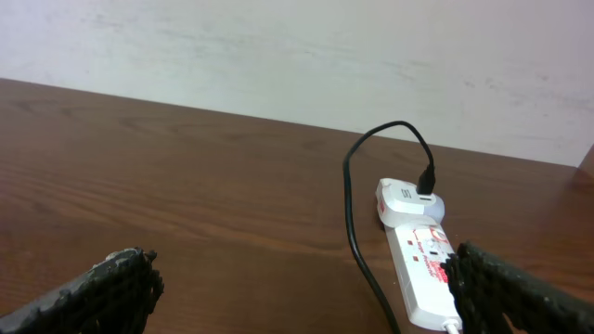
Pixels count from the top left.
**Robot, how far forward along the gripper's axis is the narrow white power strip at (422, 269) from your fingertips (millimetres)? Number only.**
157

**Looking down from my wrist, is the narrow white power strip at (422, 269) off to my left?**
No

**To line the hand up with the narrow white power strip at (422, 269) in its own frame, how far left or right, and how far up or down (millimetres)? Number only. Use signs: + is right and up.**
(126, -146)

